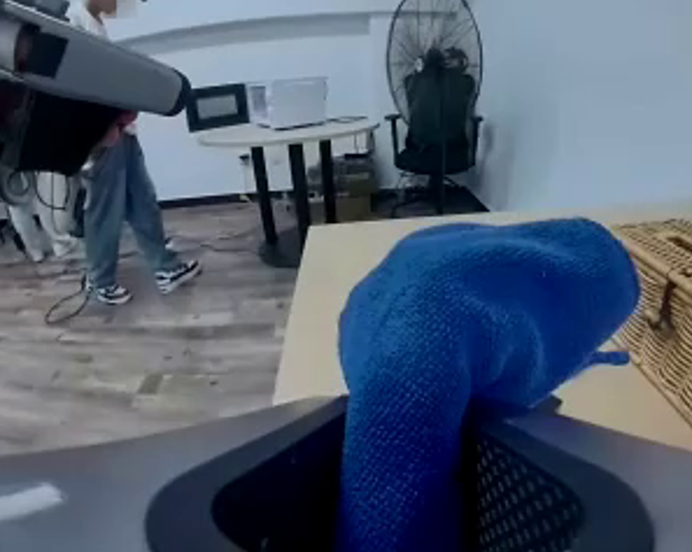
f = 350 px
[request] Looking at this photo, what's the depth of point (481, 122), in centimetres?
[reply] approximately 218.1 cm
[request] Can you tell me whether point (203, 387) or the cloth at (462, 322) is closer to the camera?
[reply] the cloth at (462, 322)
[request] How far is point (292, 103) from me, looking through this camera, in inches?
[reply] approximately 63.5 in
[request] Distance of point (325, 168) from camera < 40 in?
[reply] no
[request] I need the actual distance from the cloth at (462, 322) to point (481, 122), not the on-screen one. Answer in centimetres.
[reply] approximately 251.7 cm
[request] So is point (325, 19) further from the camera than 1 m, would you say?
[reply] yes
